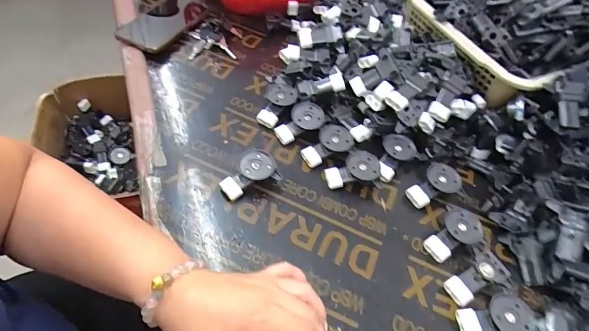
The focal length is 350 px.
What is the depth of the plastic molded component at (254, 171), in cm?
42.1
